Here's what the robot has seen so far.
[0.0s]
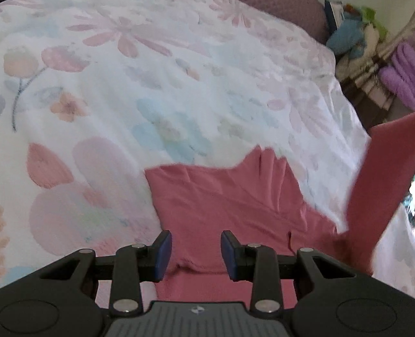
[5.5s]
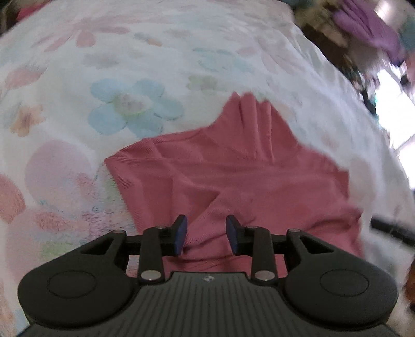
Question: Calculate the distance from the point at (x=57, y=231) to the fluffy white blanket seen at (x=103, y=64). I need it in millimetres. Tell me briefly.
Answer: About 313 mm.

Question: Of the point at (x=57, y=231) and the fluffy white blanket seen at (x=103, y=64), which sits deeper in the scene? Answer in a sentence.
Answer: That would be the fluffy white blanket seen at (x=103, y=64).

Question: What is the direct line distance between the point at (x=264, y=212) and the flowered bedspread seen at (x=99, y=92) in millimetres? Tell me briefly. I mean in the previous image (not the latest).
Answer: ~363 mm

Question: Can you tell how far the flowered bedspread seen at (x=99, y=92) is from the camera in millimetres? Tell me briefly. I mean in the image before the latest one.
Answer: Maybe 394 mm.

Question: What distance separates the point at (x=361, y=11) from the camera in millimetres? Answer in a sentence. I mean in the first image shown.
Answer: Its depth is about 1497 mm.

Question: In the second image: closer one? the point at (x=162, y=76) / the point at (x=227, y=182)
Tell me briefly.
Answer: The point at (x=227, y=182), I think.

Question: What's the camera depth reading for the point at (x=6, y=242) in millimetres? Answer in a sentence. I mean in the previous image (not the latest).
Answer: Its depth is about 181 mm.

